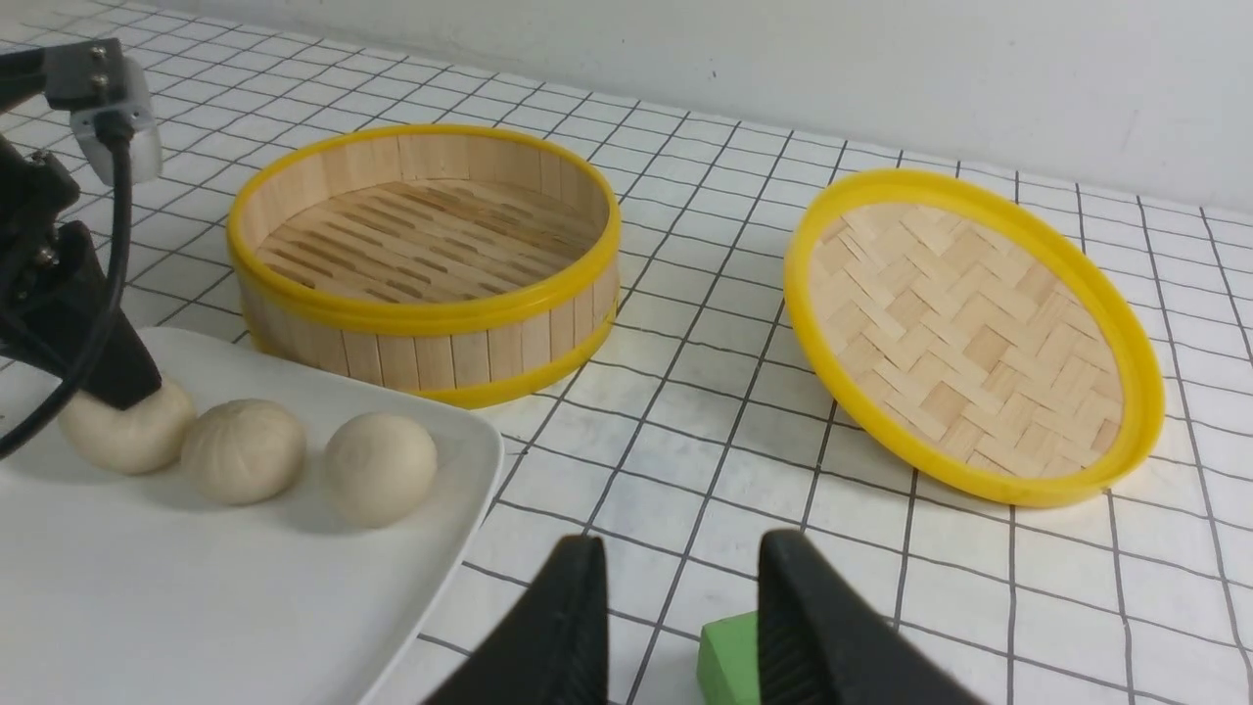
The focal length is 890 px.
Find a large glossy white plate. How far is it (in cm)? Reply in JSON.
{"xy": [189, 603], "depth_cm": 36.9}
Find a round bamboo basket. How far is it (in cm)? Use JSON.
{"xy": [424, 233], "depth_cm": 55.4}
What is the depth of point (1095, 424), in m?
0.481
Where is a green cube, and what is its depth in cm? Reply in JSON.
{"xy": [728, 634], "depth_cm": 33.4}
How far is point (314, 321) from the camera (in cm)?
45.1
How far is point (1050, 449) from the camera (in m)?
0.461
